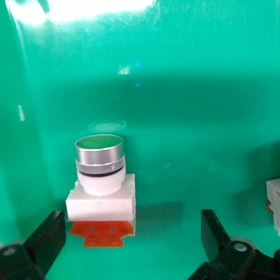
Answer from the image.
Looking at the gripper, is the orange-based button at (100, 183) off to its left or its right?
left

